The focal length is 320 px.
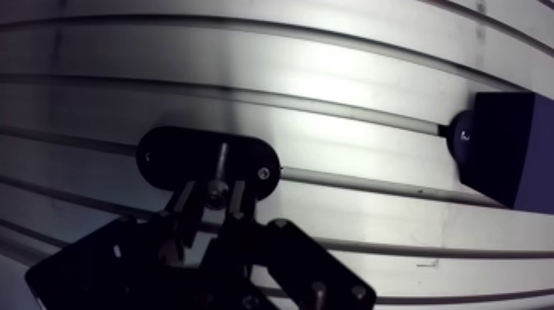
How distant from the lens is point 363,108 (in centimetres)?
21.6

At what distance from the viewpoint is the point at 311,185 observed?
226 millimetres

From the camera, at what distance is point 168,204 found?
6.13 inches

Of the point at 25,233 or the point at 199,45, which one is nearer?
the point at 199,45

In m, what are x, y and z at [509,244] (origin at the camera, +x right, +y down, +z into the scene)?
(0.226, 0.077, 0.233)

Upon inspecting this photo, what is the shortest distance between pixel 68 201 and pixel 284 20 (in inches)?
9.14

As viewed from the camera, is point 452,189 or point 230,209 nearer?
point 230,209

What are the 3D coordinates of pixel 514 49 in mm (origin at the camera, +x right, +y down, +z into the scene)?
(206, -97, 199)

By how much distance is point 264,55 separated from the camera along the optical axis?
8.20 inches

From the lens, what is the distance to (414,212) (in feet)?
0.749

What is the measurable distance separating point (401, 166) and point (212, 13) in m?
0.176

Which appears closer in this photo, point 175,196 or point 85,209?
point 175,196

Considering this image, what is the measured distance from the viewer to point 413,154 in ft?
0.720

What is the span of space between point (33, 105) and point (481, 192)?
1.212ft

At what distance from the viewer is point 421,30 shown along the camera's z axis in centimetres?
20.0

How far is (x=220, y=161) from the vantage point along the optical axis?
19.3 centimetres

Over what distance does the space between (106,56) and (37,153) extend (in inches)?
4.43
